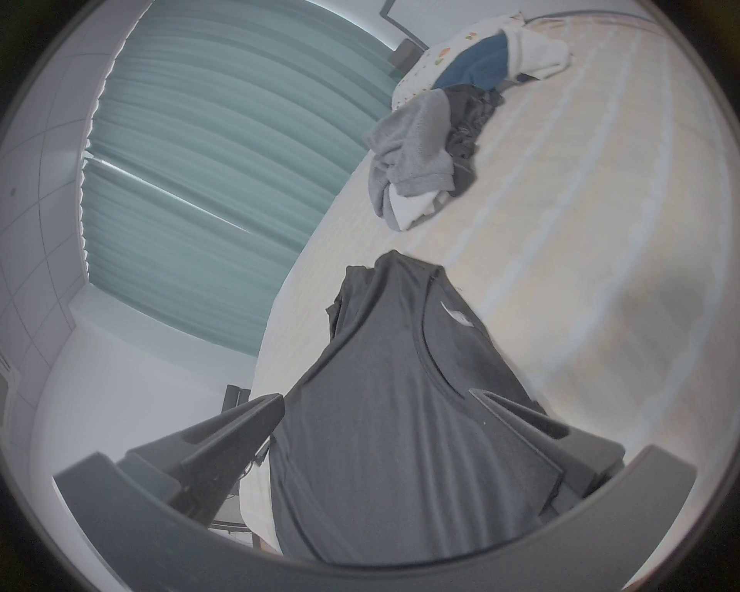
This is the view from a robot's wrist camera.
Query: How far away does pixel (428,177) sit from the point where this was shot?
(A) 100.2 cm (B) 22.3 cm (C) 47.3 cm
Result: (B)
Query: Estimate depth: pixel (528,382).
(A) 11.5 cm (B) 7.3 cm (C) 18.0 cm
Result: (A)
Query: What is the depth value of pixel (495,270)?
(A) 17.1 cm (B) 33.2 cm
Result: (A)
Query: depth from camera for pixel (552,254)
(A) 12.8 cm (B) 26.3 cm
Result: (A)
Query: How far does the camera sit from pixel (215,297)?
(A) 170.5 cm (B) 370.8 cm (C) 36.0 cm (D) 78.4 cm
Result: (A)
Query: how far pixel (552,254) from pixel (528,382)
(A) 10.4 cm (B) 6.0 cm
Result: (A)
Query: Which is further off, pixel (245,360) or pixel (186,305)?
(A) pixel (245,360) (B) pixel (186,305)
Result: (A)
